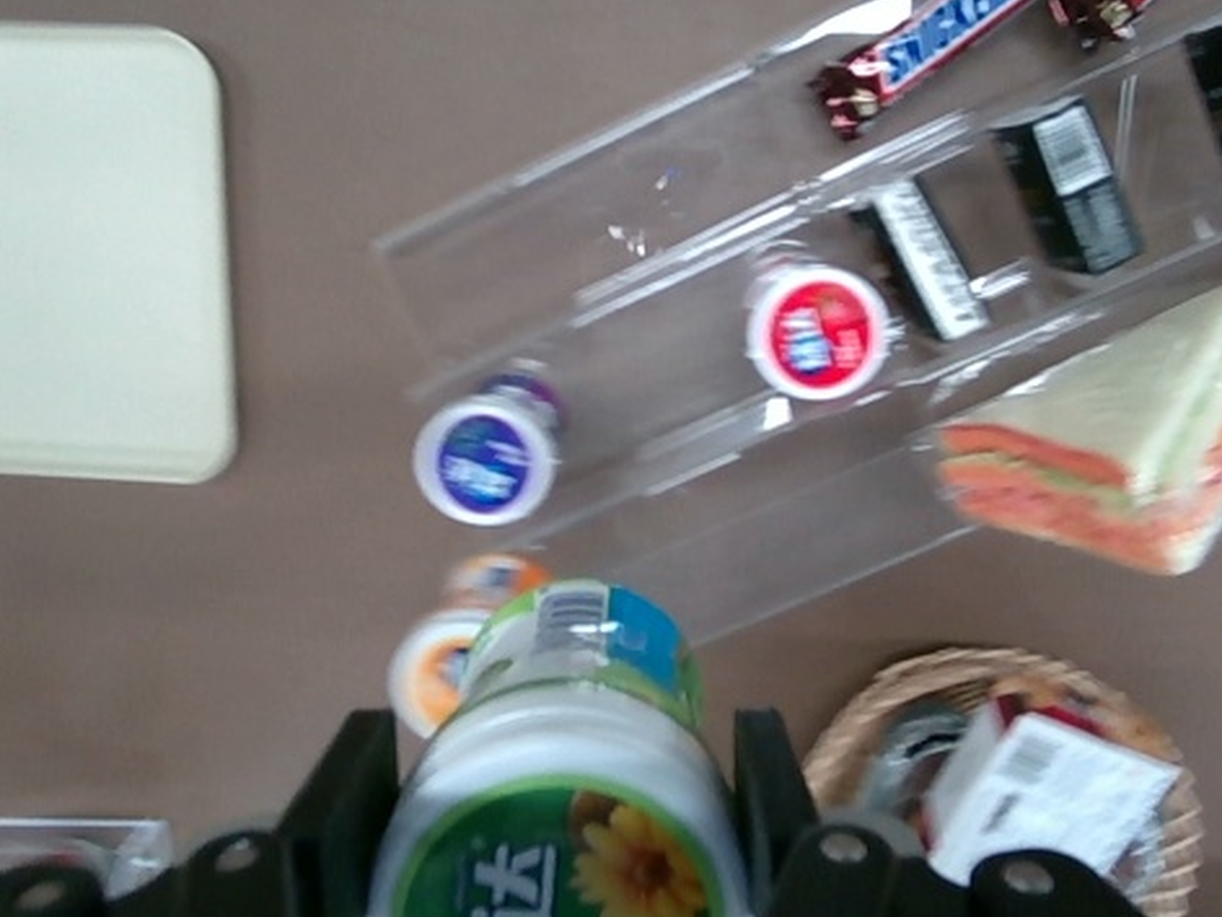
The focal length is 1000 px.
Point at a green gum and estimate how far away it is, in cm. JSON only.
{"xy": [552, 843], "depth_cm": 13.6}
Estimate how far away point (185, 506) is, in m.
0.624
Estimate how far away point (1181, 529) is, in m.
0.335
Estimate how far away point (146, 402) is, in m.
0.609
